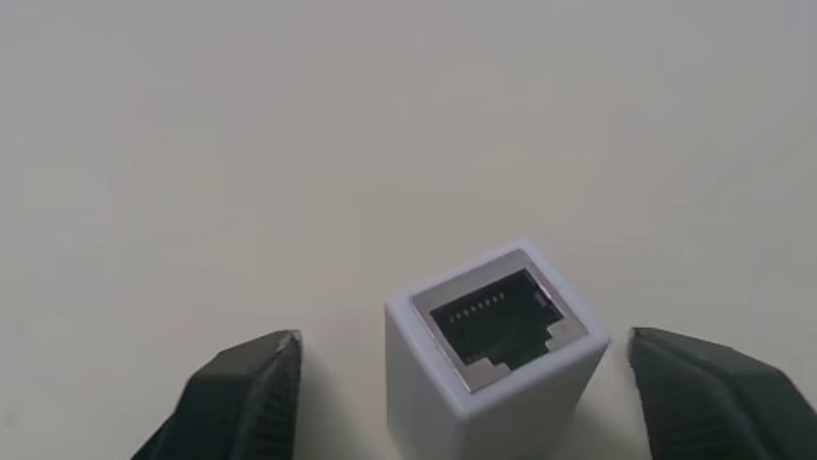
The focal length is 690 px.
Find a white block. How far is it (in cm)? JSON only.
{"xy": [495, 347], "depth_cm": 8.2}
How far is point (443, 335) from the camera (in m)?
0.083
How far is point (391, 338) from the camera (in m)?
0.088
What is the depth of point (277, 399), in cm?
9.0
